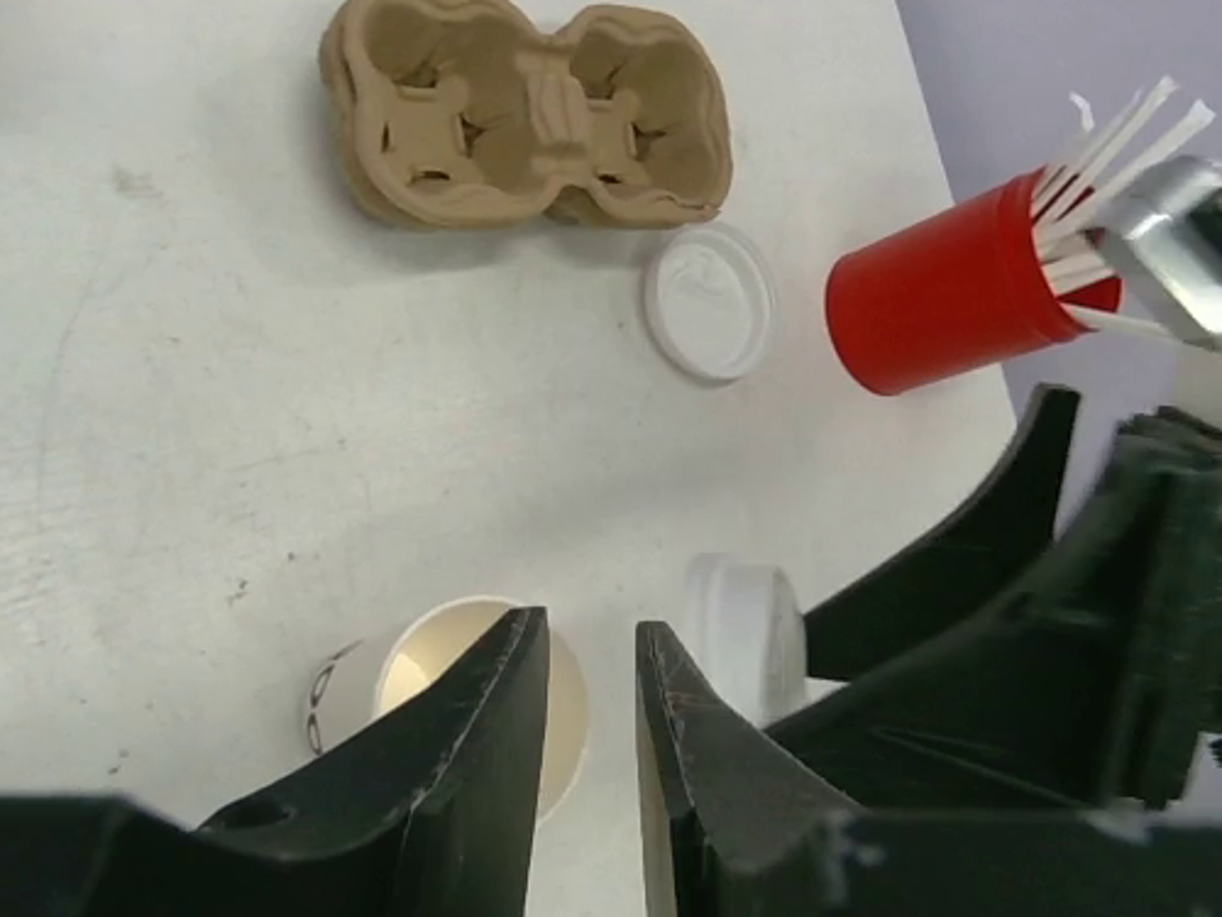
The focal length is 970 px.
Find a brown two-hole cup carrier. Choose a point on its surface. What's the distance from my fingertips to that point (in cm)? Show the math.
Where the fingertips would meet: at (588, 635), depth ≈ 14.9 cm
Brown two-hole cup carrier: at (524, 106), depth ≈ 44.8 cm
Ahead = object depth − fingertip depth = 44.8 − 14.9 = 29.9 cm
Right of the fingertips ≈ -4.0 cm
Down from the fingertips ≈ -21.2 cm
Distance = √(ahead² + right² + down²) = √(29.9² + (-4.0)² + (-21.2)²) = 36.9 cm
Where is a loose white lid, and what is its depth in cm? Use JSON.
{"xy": [707, 301], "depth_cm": 57.2}
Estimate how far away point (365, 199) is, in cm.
41.5
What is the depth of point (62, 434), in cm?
36.8
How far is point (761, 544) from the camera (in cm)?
58.7
